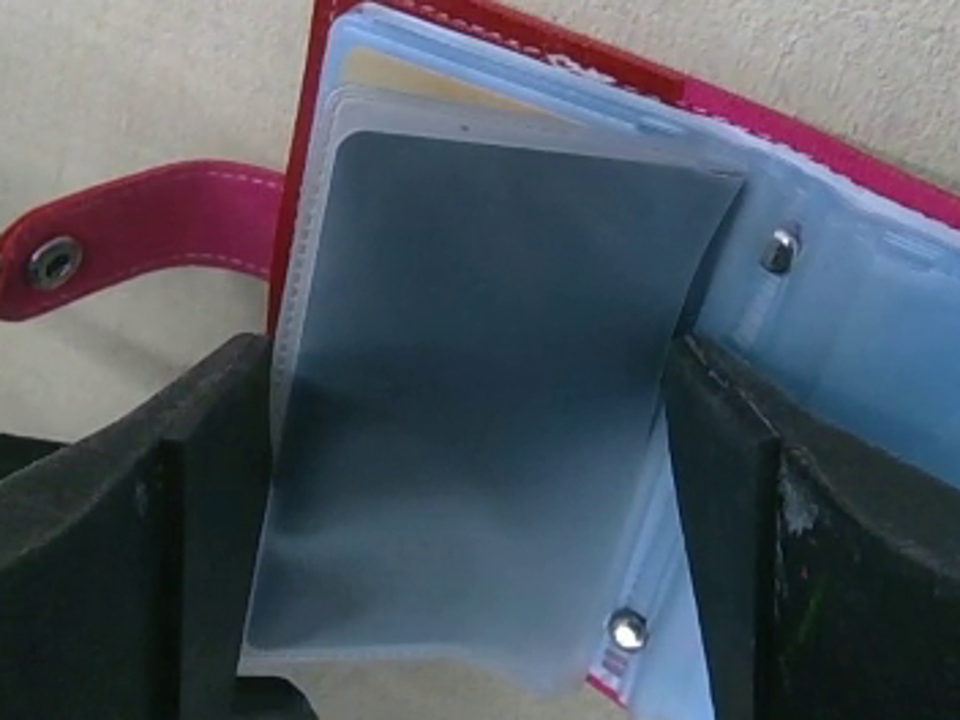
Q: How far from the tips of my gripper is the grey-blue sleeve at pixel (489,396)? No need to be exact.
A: 8 millimetres.
